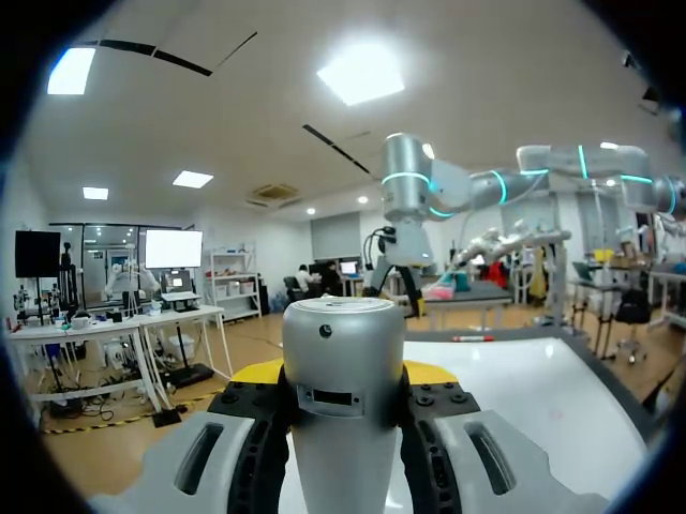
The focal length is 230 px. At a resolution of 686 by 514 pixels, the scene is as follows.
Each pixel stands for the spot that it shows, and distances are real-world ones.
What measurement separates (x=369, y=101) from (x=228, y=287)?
13.693 feet

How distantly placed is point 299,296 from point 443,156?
13.970ft

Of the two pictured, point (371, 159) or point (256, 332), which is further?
point (256, 332)

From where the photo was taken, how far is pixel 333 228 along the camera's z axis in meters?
5.930

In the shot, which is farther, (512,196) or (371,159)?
(371,159)

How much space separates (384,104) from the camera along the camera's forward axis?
1.912 meters

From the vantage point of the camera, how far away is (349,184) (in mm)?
4188

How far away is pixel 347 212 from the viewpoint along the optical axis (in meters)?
5.807

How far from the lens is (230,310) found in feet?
14.611

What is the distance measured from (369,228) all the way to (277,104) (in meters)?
4.161

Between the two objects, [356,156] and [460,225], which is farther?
[460,225]

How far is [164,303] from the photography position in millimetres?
1556

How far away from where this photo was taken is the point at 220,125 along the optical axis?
6.126 feet

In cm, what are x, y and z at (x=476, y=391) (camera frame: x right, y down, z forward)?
(26.0, 25.7, 35.5)

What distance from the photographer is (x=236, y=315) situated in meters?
4.302

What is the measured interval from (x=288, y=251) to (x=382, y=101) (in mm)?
4666

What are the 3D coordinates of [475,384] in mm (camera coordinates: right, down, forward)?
(271, 257, 380)

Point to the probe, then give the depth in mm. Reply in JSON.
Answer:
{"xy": [343, 348], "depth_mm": 68}
